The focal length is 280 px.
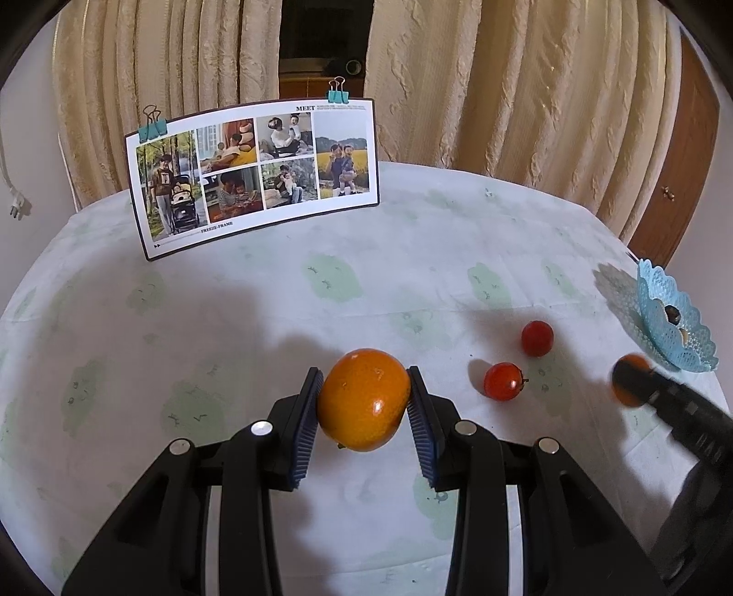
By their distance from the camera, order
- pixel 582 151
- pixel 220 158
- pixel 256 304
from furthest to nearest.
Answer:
1. pixel 582 151
2. pixel 220 158
3. pixel 256 304

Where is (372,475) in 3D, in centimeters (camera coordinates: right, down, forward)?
(0.5, 9.4, 13.4)

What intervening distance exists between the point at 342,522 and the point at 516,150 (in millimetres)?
858

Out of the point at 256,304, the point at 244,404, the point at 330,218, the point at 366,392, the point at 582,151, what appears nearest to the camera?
the point at 366,392

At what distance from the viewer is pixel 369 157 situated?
320 millimetres

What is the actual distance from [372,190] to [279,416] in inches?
12.43

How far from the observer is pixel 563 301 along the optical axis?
0.842ft

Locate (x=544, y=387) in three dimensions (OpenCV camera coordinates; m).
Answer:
(0.141, 0.066, 0.180)

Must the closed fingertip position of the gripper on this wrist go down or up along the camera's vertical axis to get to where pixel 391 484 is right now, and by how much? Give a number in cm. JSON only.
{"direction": "down", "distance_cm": 6.5}

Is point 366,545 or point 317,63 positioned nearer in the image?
point 366,545

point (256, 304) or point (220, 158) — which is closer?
point (256, 304)

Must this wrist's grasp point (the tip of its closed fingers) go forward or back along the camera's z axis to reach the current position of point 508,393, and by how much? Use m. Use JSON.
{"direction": "forward", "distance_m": 0.030}

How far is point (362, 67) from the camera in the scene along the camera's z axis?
1.582ft

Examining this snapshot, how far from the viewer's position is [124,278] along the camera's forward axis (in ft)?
0.72

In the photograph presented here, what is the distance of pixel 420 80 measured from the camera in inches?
18.70

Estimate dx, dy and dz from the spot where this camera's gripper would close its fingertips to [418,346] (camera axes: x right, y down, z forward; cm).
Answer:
(4.0, -0.3, 7.0)

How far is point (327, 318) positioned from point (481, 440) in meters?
0.16

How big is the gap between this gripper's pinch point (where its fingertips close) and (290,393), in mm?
61

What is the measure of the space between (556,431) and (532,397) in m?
0.03

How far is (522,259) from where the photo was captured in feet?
0.99

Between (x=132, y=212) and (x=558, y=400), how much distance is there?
579 mm

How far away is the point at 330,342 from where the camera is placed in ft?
0.64

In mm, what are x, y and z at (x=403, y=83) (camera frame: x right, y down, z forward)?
(91, -499, 494)

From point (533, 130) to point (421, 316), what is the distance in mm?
704

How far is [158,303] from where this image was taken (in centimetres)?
20.2

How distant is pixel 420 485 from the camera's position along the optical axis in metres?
0.13

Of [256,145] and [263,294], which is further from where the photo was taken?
[256,145]
